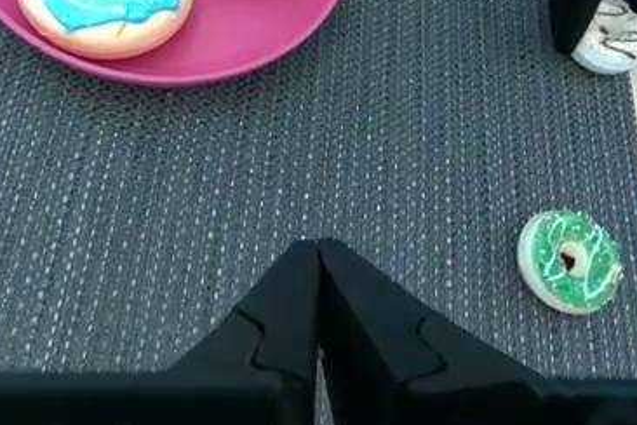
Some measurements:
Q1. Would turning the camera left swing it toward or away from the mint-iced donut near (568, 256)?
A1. away from

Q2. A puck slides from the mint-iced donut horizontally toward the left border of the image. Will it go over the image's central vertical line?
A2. yes

